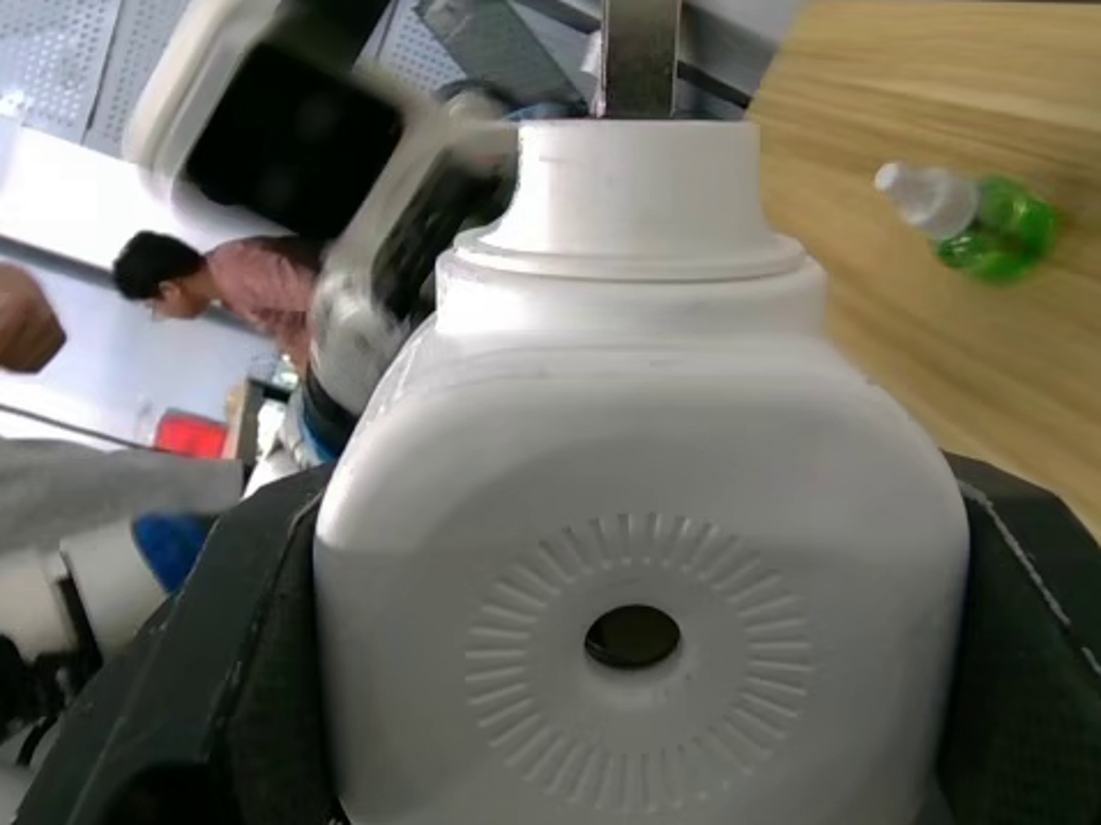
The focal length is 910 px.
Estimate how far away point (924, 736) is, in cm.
8.0
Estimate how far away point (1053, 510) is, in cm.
7.8
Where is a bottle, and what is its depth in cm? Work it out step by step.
Pixel: (991, 229)
Edge pixels: (901, 217), (1054, 236)
Size in the image = sqrt((1054 - 901)^2 + (236 - 217)^2) = 154 px
True size: about 6.7 cm
Distance from the camera = focal length * true size / size in the image = 910 * 6.7 / 154 = 39.6 cm
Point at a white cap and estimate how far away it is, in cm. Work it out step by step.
Pixel: (936, 199)
Edge pixels: (892, 198), (974, 207)
Size in the image = sqrt((974 - 892)^2 + (207 - 198)^2) = 82 px
True size: about 3.2 cm
Distance from the camera = focal length * true size / size in the image = 910 * 3.2 / 82 = 35.5 cm
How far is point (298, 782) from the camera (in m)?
0.07
